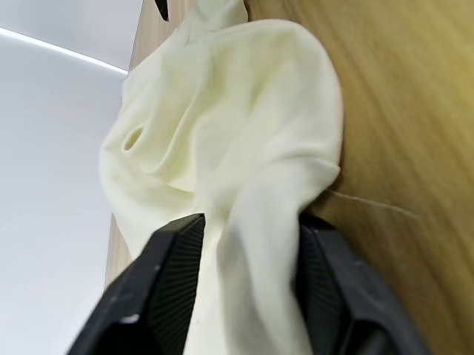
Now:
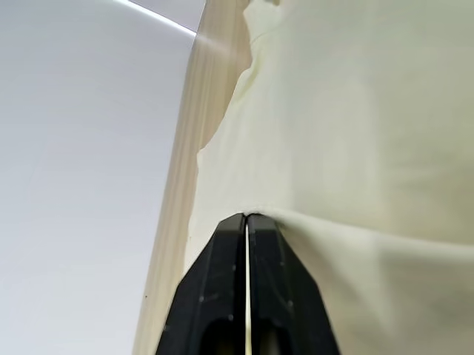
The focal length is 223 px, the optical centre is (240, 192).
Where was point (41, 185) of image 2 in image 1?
out of view
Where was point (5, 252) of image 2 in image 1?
out of view
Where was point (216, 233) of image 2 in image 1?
on the gripper
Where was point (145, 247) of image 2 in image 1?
[69, 314]
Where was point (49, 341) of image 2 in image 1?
out of view
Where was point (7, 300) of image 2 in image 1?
out of view
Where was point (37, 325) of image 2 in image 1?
out of view
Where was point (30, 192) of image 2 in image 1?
out of view
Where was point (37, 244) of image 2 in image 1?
out of view
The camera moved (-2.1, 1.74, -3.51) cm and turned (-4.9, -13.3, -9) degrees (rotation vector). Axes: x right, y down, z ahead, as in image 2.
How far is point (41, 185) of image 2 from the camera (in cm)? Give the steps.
In image 1: out of view, so can't triangulate
Estimated depth ≈ 54.9 cm
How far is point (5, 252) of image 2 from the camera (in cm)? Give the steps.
In image 1: out of view, so can't triangulate
Estimated depth ≈ 49.0 cm
